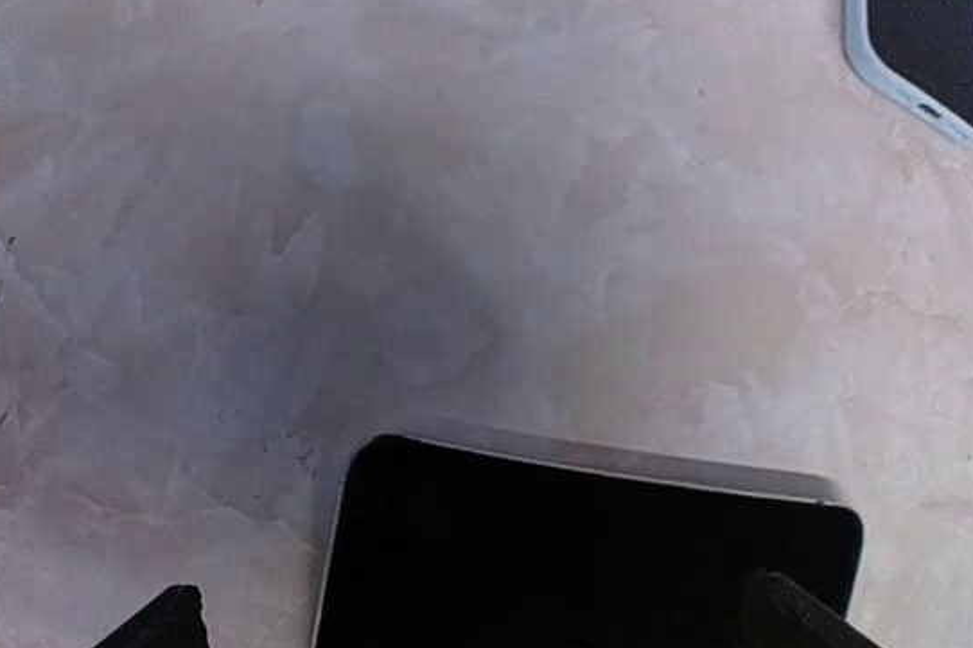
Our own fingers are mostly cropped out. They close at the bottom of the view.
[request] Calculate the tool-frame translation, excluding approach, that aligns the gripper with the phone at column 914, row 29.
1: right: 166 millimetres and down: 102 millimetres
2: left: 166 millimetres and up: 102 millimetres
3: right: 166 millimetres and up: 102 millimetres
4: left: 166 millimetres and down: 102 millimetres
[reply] 3
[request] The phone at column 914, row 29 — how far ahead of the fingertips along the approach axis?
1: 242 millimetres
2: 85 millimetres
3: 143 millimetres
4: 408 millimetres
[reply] 3
